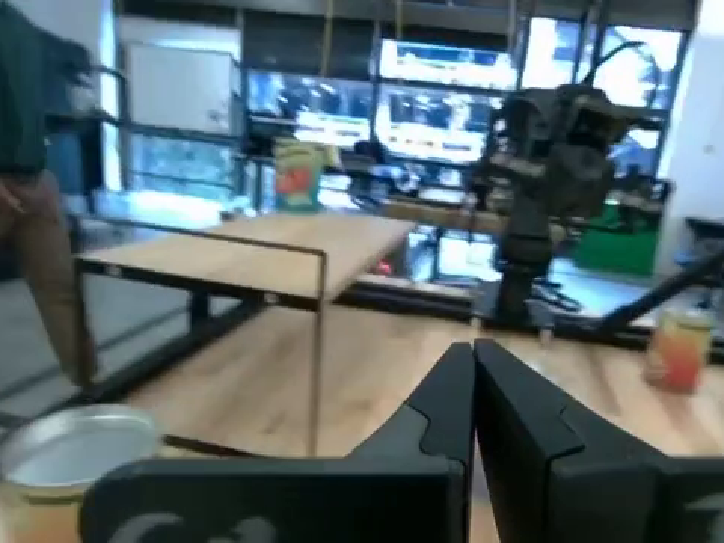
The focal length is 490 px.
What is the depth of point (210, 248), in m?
0.439
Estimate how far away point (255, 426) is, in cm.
44.1
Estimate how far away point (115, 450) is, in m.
0.245
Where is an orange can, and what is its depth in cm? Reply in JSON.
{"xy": [681, 344], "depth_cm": 59.5}
